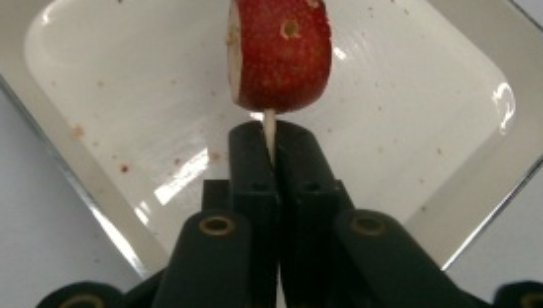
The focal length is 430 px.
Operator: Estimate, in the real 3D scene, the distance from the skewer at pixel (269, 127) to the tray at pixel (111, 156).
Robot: 2.2 in
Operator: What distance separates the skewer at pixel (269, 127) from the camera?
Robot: 3.8 in
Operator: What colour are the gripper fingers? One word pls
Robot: black
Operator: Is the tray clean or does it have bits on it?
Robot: It has small crumbs and specks scattered on it.
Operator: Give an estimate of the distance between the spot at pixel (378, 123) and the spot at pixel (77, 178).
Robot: 3.8 in
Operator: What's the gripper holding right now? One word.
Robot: skewer
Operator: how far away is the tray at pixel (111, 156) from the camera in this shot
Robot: 4.9 in
